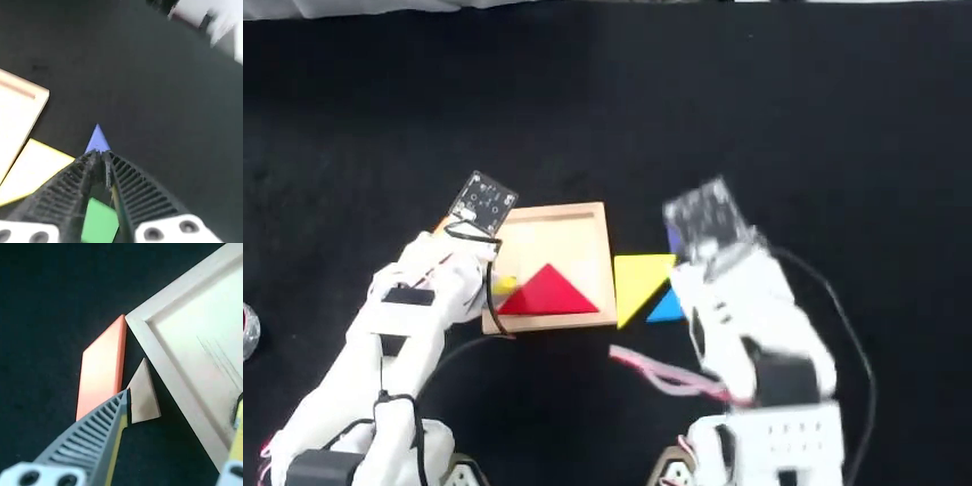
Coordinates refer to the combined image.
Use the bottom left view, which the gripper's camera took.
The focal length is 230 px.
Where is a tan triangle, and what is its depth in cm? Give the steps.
Position in the image: (142, 395)
Opposite edges: (135, 372), (146, 420)
Span in pixels = √((146 − 135)² + (420 − 372)²) = 49 px
Actual span ≈ 2.8 cm
Depth = focal length × actual span ÷ span in pixels = 230 × 2.8 ÷ 49 = 13.1 cm
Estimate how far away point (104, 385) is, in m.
0.136
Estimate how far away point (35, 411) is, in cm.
15.8
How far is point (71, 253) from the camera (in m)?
0.163
